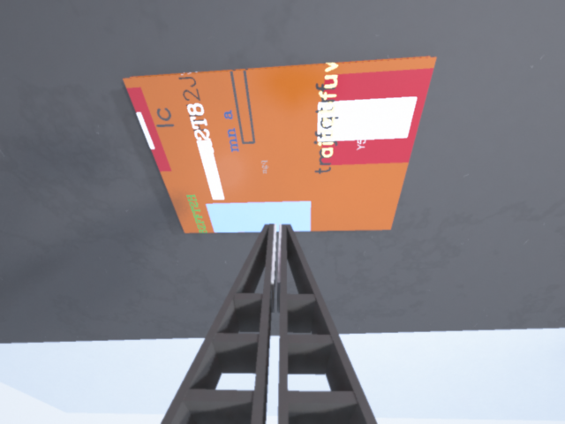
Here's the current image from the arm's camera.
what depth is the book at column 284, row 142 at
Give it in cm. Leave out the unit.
18.0
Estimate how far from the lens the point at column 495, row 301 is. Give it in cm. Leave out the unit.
29.6
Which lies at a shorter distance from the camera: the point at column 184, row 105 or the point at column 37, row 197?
point at column 184, row 105
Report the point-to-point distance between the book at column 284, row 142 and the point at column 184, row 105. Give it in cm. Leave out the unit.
7.5
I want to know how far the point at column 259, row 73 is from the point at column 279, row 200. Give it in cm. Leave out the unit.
9.8
